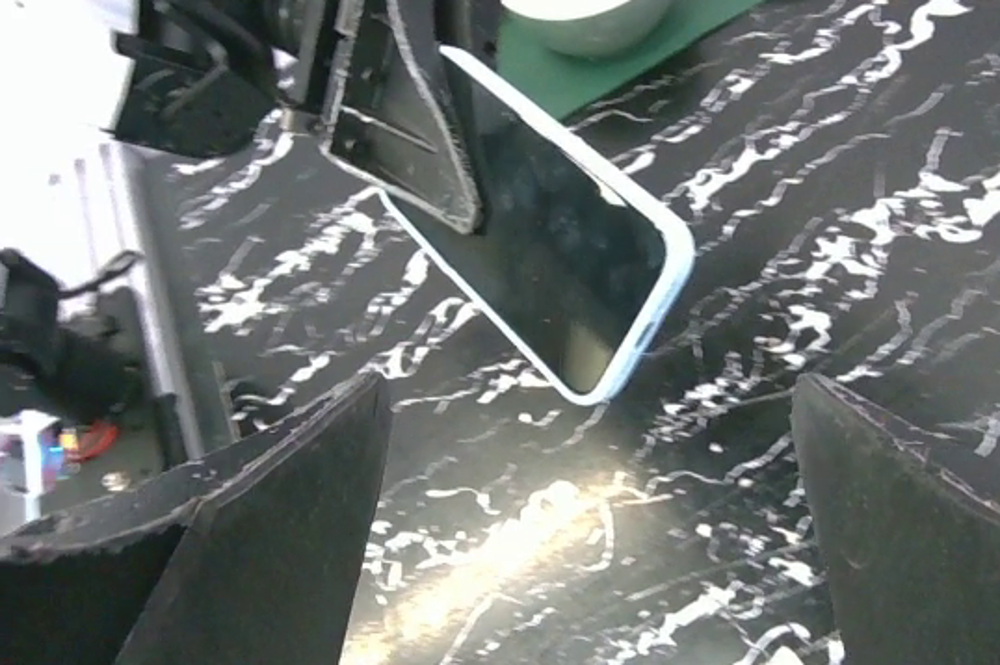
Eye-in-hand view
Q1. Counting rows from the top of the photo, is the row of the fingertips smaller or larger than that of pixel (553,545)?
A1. smaller

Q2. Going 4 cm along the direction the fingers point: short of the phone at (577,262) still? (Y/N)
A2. Y

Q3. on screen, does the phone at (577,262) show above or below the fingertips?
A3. above

